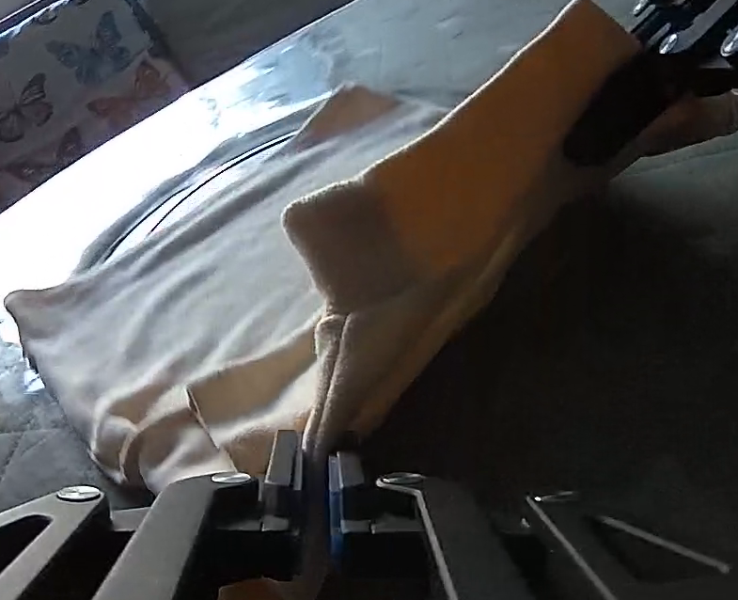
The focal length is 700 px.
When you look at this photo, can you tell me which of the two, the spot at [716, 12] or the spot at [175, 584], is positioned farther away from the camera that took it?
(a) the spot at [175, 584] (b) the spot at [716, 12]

(b)

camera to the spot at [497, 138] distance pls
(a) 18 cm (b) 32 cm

(a)

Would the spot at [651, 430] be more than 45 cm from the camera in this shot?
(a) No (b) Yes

(a)

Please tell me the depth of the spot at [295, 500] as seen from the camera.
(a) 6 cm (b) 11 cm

(b)

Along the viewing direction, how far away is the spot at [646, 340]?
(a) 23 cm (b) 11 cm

(a)

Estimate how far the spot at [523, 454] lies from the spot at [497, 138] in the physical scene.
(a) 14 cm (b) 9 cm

(b)

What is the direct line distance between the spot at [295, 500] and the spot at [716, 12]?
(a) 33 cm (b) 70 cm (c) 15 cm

(c)

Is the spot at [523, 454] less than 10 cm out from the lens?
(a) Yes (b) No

(b)

